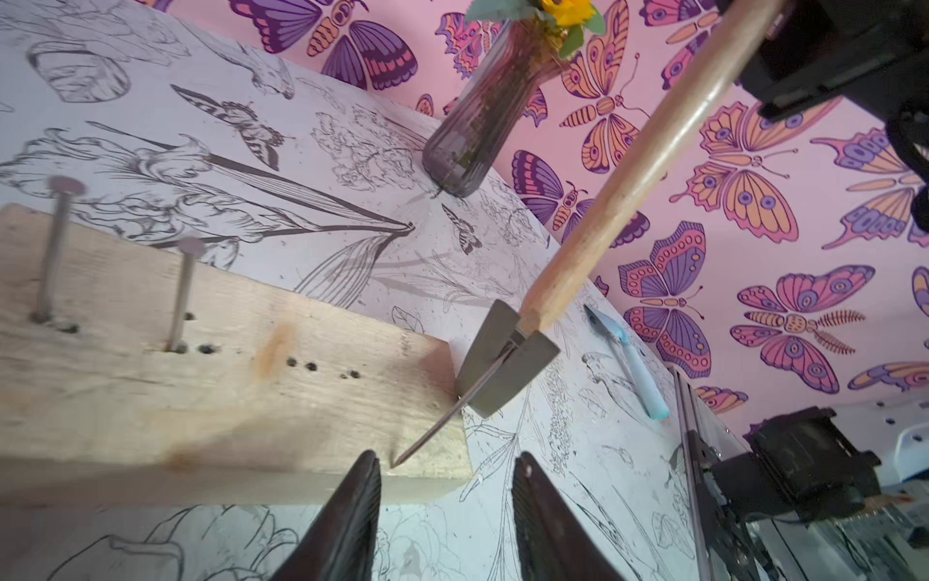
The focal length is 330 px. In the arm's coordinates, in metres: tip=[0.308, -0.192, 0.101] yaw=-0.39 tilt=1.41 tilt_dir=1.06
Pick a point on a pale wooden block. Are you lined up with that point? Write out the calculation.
Pale wooden block: at (130, 424)
Spot straight below the gripper: (321, 557)
Gap right in the image ~ -0.083 m
Gap up in the image ~ 0.011 m
Image right, in the arm's axes = (cos(yaw), sin(yaw)) = (cos(-0.39), sin(-0.39)) = (0.925, -0.380)
Image up, in the arm's axes = (-sin(yaw), cos(yaw)) = (0.380, 0.925)
Move = gap right * image right + gap up * image up = -0.083 * (0.925, -0.380) + 0.011 * (0.380, 0.925) = (-0.073, 0.042) m
Goal = tip + move = (0.308, -0.192) + (-0.073, 0.042) = (0.235, -0.150) m
Distance to move = sqrt((-0.073)**2 + 0.042**2) = 0.084 m
Lined up (within 0.02 m)? 0.084 >= 0.02, so no
